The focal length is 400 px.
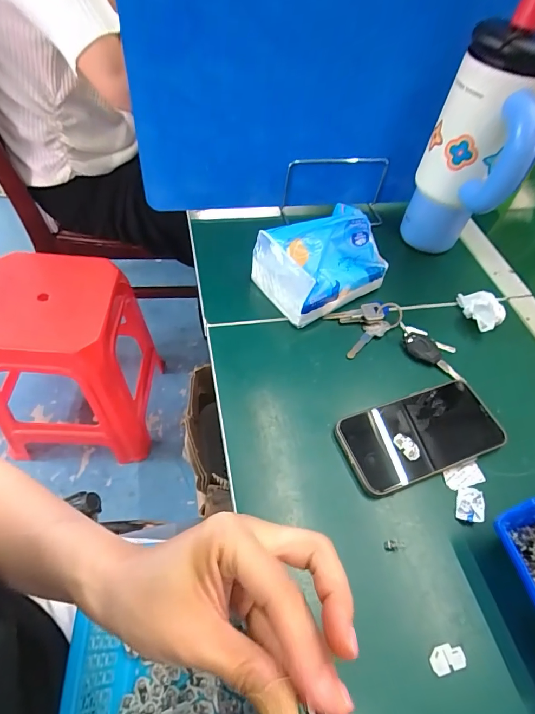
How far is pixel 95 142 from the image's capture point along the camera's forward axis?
2.811 feet

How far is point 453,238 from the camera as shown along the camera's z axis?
570mm

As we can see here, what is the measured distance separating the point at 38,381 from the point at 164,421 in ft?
1.321

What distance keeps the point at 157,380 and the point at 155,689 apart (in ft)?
3.122

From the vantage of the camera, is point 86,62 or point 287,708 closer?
point 287,708

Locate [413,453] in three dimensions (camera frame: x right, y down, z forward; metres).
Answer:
(0.137, 0.090, 0.374)

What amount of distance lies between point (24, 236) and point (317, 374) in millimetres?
1749

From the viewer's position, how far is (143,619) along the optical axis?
0.612 feet

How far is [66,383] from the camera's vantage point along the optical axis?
3.956 ft

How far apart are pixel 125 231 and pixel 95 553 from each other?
0.873 meters

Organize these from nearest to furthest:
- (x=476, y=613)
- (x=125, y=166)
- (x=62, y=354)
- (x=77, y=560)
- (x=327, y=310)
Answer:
(x=77, y=560)
(x=476, y=613)
(x=327, y=310)
(x=62, y=354)
(x=125, y=166)

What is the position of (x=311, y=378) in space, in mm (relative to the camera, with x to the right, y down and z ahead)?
(47, 23, 424)

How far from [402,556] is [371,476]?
6.8 centimetres

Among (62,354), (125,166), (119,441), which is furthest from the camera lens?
(119,441)

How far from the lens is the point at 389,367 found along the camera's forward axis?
1.455ft

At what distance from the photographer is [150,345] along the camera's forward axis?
114.3 centimetres

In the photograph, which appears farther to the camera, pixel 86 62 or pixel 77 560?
pixel 86 62

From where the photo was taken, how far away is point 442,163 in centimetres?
48.0

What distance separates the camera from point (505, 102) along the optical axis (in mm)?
411

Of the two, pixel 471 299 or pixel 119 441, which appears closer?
pixel 471 299

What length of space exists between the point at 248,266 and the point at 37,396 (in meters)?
0.988

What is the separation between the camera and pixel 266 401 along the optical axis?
40.9 centimetres

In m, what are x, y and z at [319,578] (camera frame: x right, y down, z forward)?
(0.025, 0.105, 0.190)
